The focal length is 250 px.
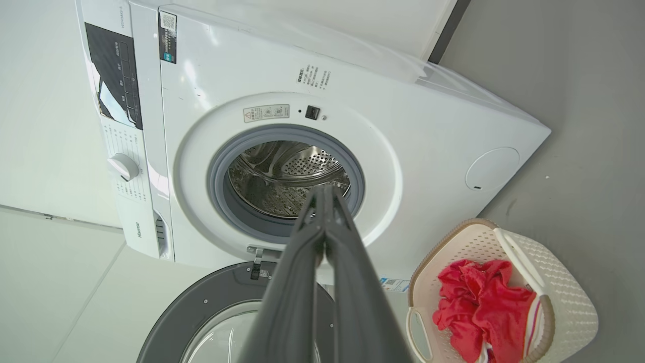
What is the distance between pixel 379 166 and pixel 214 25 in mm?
370

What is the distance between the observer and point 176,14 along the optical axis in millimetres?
334

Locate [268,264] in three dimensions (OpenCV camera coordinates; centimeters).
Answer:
(-13.2, 22.2, 64.6)

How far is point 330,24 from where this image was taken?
851mm

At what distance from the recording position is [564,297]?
33.5 cm

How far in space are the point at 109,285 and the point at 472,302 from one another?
4.266 feet

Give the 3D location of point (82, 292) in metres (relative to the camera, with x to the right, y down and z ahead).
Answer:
(-0.940, 0.453, 0.950)

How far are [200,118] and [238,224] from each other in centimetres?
28.5

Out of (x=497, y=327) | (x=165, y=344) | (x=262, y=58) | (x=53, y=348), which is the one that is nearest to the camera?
(x=262, y=58)

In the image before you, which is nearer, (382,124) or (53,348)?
(382,124)

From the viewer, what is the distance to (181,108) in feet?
1.364

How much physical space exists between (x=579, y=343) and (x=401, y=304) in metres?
0.547

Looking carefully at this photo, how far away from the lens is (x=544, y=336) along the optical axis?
305mm

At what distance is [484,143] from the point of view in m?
0.473

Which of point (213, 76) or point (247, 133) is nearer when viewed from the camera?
point (213, 76)

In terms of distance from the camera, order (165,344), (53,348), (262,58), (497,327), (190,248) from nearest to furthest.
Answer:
(262,58), (497,327), (165,344), (190,248), (53,348)

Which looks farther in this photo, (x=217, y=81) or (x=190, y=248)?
(x=190, y=248)

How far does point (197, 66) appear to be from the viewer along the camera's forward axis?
1.227 ft

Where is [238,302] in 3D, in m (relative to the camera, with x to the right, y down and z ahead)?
(-0.188, 0.287, 0.576)

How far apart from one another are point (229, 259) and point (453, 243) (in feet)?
1.804

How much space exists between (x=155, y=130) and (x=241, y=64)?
208 mm

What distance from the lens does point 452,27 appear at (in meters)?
0.866

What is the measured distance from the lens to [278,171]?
0.973 meters
